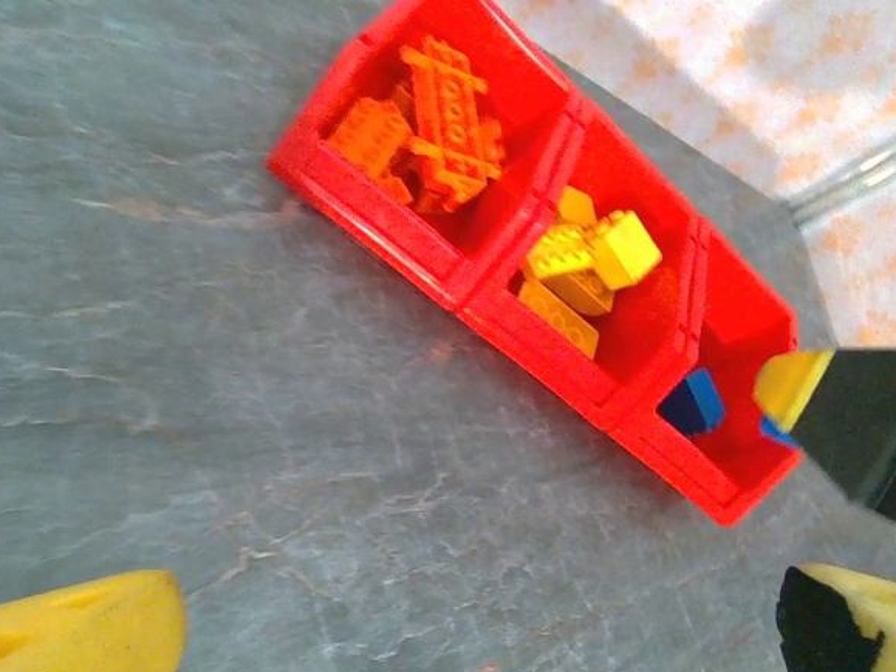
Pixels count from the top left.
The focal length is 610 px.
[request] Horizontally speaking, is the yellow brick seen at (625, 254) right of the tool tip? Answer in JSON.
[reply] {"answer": true}
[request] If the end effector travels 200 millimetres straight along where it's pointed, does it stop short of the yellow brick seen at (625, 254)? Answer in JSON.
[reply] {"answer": true}
